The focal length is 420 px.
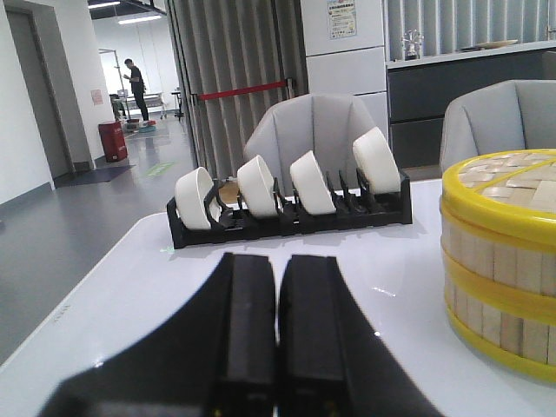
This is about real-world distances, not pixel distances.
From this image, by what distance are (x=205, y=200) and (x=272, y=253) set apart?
158 mm

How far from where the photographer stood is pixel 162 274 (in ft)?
2.11

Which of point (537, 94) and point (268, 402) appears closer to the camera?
point (268, 402)

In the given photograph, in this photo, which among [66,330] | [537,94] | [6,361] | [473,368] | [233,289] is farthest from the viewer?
[537,94]

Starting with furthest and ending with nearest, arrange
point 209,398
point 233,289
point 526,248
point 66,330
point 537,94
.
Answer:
1. point 537,94
2. point 66,330
3. point 526,248
4. point 233,289
5. point 209,398

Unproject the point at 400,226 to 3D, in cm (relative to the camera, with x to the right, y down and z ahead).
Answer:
(19.8, 6.1, 69.7)

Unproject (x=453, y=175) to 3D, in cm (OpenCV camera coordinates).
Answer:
(17.4, -1.4, 42.8)

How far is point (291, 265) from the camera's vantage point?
0.390ft

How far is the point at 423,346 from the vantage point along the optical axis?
1.341 ft

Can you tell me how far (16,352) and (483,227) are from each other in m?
0.51

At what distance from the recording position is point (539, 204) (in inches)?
13.03

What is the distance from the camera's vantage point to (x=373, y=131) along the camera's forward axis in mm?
720

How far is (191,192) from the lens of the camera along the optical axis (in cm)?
70.9

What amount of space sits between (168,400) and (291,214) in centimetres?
66.6

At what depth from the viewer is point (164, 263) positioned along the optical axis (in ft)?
2.22

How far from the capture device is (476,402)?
13.27 inches

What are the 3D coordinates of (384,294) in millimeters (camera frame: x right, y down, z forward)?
(125, 124, 507)

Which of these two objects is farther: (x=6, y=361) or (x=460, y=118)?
(x=460, y=118)

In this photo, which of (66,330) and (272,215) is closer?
(66,330)

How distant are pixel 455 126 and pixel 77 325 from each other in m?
0.92

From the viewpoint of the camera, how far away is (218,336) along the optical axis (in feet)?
0.28

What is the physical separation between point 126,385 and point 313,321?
41mm

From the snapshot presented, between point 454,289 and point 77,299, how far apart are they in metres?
0.49
